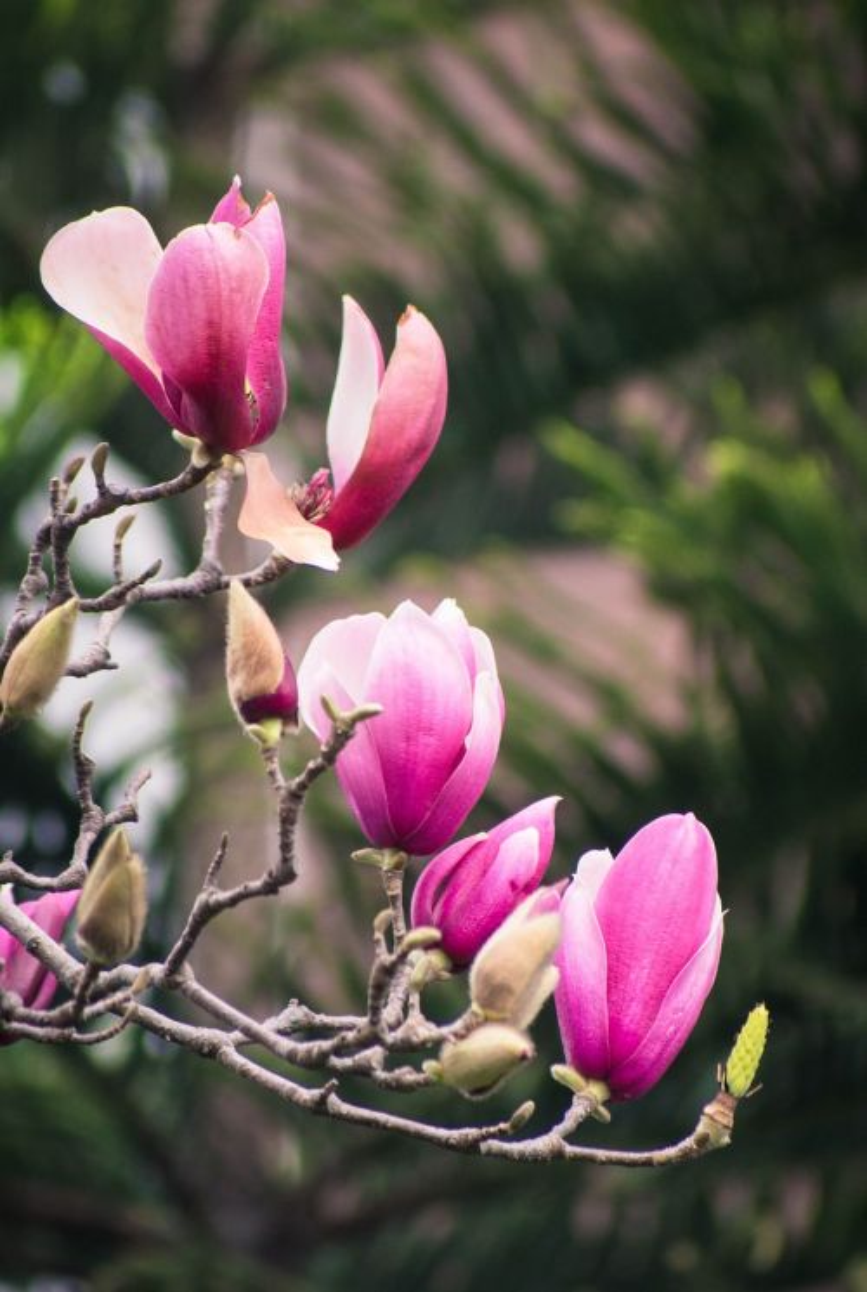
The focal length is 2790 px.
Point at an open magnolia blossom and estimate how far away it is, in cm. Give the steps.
Location: (186, 313)
Endpoints: (89, 215), (280, 417)
Size in the image = sqrt((280 - 89)**2 + (417 - 215)**2) = 278 px
Actual size ~ 8.4 cm
Depth = focal length * actual size / size in the image = 2790 * 8.4 / 278 = 84.3 cm
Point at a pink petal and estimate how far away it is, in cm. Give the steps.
Location: (269, 319)
Endpoints: (266, 437), (269, 193)
Size in the image = sqrt((269 - 266)**2 + (437 - 193)**2) = 244 px
Actual size ~ 7.5 cm
Depth = focal length * actual size / size in the image = 2790 * 7.5 / 244 = 85.8 cm
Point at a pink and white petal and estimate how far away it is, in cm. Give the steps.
Location: (654, 916)
Endpoints: (621, 1055), (680, 815)
Size in the image = sqrt((680 - 621)**2 + (1055 - 815)**2) = 247 px
Actual size ~ 7.3 cm
Depth = focal length * actual size / size in the image = 2790 * 7.3 / 247 = 82.5 cm
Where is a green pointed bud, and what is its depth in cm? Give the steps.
Location: (113, 904)
Endpoints: (104, 965), (122, 829)
Size in the image = sqrt((122 - 104)**2 + (965 - 829)**2) = 137 px
Actual size ~ 3.6 cm
Depth = focal length * actual size / size in the image = 2790 * 3.6 / 137 = 73.3 cm
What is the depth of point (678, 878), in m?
0.821
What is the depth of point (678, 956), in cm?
82.6
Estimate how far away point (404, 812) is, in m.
0.832
